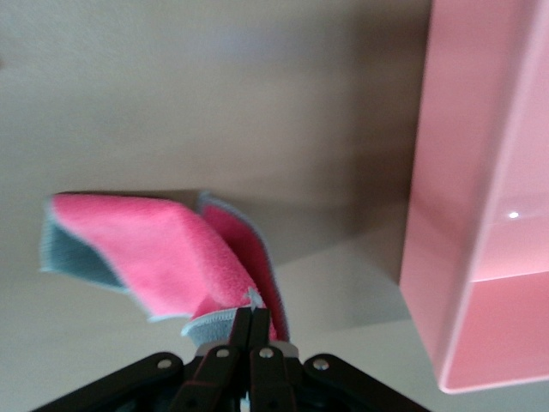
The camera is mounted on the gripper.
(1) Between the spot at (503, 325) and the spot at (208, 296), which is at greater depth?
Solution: spot at (503, 325)
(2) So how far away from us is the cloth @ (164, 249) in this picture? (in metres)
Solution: 0.267
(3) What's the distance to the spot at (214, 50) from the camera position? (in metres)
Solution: 0.214
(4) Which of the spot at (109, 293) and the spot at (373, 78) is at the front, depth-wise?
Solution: spot at (373, 78)
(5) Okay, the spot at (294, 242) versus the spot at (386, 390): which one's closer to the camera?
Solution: spot at (386, 390)
